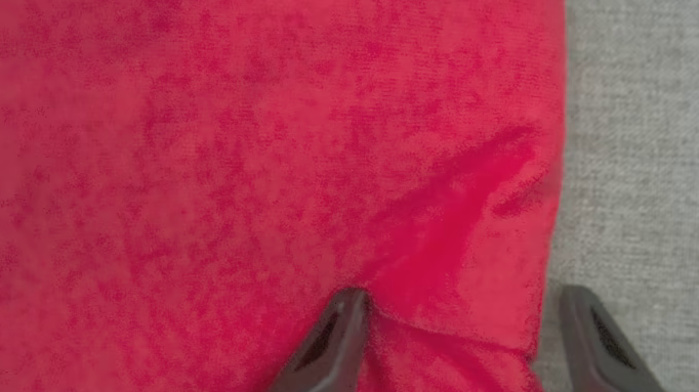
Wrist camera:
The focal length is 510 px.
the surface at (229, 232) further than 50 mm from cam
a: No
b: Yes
b
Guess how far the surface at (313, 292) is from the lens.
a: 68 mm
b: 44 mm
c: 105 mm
c
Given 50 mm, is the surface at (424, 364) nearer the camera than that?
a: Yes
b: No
b
